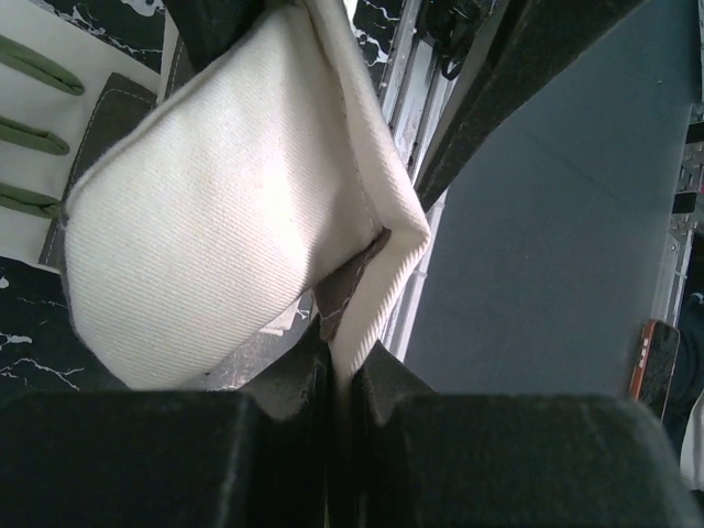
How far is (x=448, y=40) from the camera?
1.258 feet

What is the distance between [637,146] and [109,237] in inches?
26.27

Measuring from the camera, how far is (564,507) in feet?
0.094

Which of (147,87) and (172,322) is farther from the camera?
(147,87)

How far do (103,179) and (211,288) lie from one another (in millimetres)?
28

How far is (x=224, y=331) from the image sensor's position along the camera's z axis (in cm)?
9.2

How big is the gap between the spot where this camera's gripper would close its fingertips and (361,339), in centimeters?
5.4

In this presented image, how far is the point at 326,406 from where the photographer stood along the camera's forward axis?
3.50 inches

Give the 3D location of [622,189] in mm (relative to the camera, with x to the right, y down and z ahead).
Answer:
(358, -101, 549)

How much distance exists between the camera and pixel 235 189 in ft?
0.288

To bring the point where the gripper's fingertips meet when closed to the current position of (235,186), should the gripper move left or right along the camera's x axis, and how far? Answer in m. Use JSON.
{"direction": "left", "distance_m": 0.021}

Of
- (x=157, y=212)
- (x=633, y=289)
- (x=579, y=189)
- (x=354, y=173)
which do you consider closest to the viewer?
(x=157, y=212)

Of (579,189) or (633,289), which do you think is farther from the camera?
(633,289)

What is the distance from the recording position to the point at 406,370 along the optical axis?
0.093 meters

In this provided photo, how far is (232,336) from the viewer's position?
0.094 metres

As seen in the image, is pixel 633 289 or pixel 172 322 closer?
pixel 172 322

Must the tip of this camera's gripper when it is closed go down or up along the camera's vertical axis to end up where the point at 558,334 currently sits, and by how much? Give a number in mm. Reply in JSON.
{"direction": "down", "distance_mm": 58}

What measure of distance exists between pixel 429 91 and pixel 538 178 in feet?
0.542

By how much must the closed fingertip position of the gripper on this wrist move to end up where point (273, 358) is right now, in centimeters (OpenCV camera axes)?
(-5.1, 4.8, 17.1)

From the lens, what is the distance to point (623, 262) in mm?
556

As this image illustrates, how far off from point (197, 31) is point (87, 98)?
209mm

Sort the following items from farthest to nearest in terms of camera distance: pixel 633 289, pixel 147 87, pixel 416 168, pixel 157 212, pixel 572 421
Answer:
pixel 633 289 → pixel 416 168 → pixel 147 87 → pixel 157 212 → pixel 572 421

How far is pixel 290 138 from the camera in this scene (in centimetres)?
9.4

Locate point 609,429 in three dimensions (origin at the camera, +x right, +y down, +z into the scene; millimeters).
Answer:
(20, 12, 32)

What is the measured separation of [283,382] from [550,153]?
0.479 metres

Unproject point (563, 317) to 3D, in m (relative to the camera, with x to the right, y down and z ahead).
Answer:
(0.255, 0.057, 0.496)
